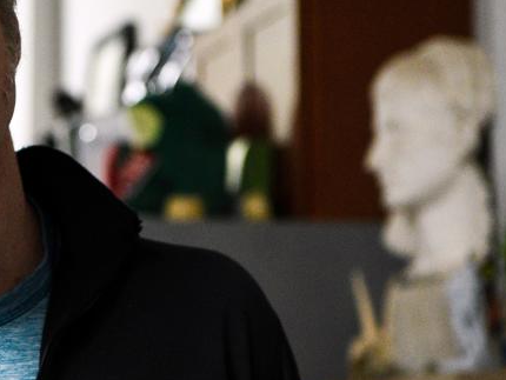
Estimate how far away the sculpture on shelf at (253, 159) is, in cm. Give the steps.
Edge pixels: (250, 81), (250, 221)
Actual size ≈ 36.0 cm
Size in pixels = 221 − 81 = 140 px
Focal length ≈ 1740 px
Depth = focal length × actual size / size in pixels = 1740 × 36.0 / 140 = 447.4 cm
